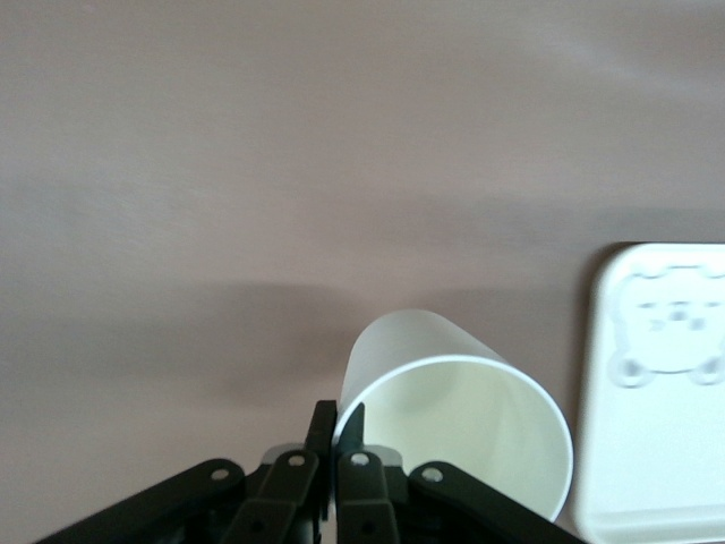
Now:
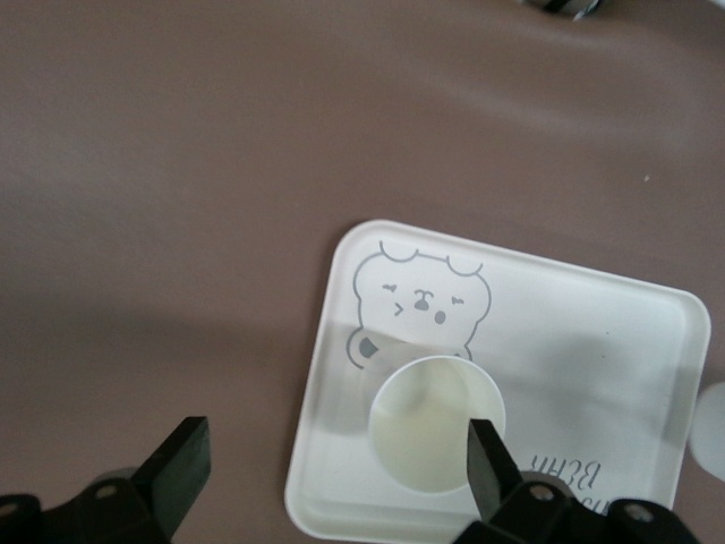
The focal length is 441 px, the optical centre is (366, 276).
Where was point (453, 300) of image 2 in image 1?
[708, 305]
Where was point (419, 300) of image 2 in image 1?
[675, 312]
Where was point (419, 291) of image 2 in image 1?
[674, 303]
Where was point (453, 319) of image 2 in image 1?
[709, 323]
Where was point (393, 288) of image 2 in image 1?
[649, 306]
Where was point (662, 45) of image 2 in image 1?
out of view
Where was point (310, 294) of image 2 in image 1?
[571, 327]
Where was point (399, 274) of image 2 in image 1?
[654, 291]
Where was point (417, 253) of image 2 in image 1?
[669, 266]
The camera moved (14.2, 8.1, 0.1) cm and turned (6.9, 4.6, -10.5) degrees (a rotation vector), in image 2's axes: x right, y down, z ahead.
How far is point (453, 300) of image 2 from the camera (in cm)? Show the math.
Match in image 1: (708, 305)
Lens distortion: small
Without the rotation = (708, 305) rotated by (-6.9, -4.6, 10.5) degrees = (646, 413)
Shift in x = 646 - 453 = 193 px
Pixels from centre = 646 - 366 = 280 px
Depth = (focal length * move right - pixels from centre * move ahead) / shift = (441 * 14.2 - 280 * 0.1) / 193 = (6262.2 - 28) / 193 = 6234.2 / 193 = 32.3 cm
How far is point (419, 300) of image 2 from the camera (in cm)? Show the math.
Match in image 1: (675, 312)
Lens distortion: small
Without the rotation = (675, 312) rotated by (-6.9, -4.6, 10.5) degrees = (616, 414)
Shift in x = 616 - 419 = 197 px
Pixels from centre = 616 - 366 = 250 px
Depth = (focal length * move right - pixels from centre * move ahead) / shift = (441 * 14.2 - 250 * 0.1) / 197 = (6262.2 - 25) / 197 = 6237.2 / 197 = 31.7 cm
